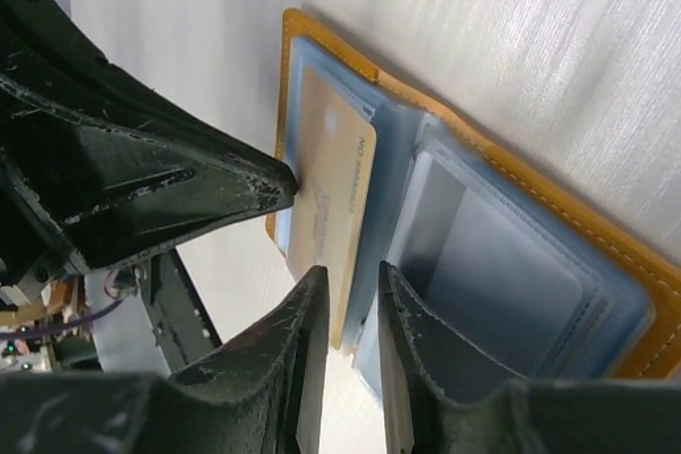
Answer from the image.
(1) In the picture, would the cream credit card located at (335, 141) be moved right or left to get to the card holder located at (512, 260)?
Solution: Right
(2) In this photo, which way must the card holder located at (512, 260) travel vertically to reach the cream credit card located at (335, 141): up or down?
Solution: Up
